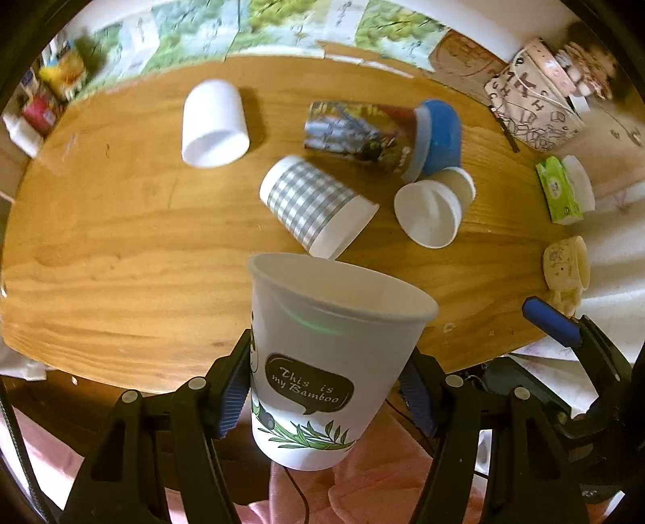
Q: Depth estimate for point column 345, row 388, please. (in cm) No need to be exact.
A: 7
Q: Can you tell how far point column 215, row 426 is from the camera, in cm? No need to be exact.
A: 6
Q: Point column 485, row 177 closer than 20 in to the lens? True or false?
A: True.
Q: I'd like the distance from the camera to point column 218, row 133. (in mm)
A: 187
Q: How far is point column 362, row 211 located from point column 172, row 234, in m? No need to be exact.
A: 0.18
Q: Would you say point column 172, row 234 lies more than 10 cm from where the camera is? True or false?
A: True.
